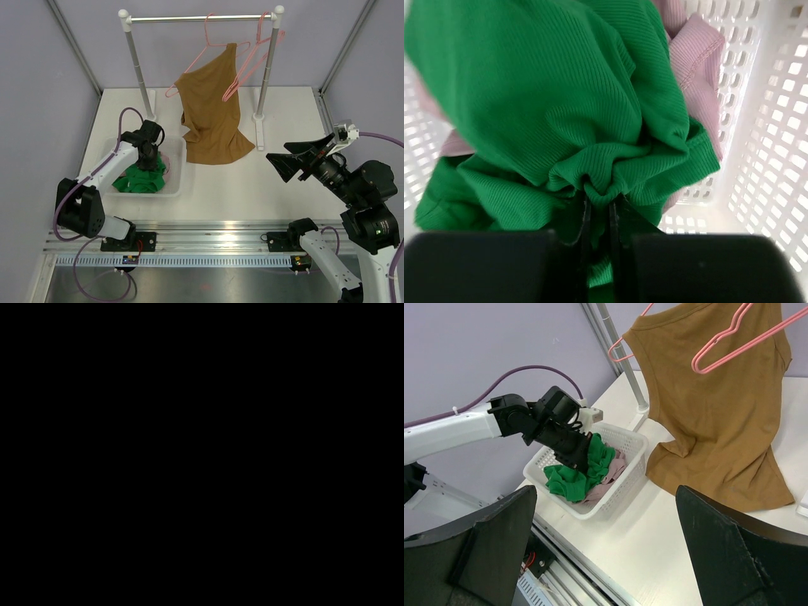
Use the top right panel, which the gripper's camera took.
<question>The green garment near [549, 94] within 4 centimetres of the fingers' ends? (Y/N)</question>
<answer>N.</answer>
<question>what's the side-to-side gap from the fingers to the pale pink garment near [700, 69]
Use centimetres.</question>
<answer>I'd say 5.4 centimetres to the right.</answer>
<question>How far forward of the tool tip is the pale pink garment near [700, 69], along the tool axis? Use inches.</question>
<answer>Close to 1.7 inches.</answer>
